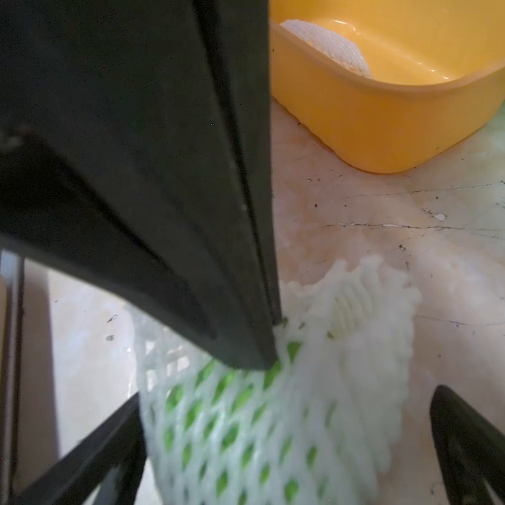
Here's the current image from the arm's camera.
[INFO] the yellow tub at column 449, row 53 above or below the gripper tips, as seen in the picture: above
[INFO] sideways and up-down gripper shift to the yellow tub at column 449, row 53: right: 5.5 in, up: 4.7 in
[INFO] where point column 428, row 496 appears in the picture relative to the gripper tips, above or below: below
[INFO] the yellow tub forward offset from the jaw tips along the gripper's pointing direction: 9.1 in
